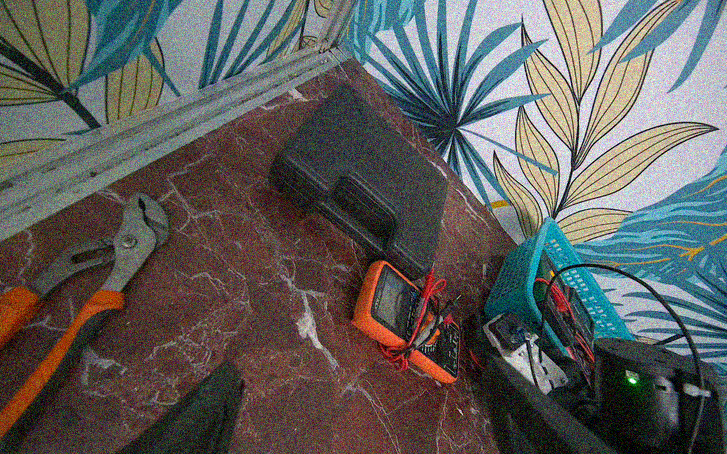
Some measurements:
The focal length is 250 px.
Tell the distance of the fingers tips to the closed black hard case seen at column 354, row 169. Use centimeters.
25.1 cm.
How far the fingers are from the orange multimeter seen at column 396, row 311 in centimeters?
21.4 cm.
